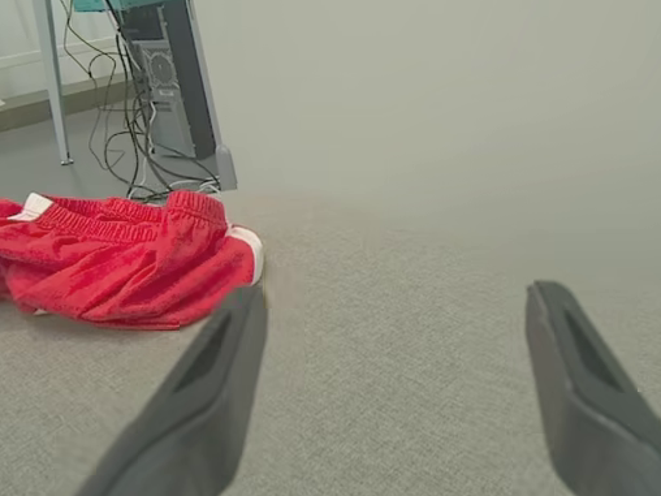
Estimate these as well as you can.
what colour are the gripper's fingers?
they're dark grey.
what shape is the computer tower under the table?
it's a tall, upright rectangular box.
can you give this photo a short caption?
crumpled clothing near a robot gripper
Based on this photo, what's the distance between the point at 302,462 and the garment @ 102,259?
About 20.9 centimetres
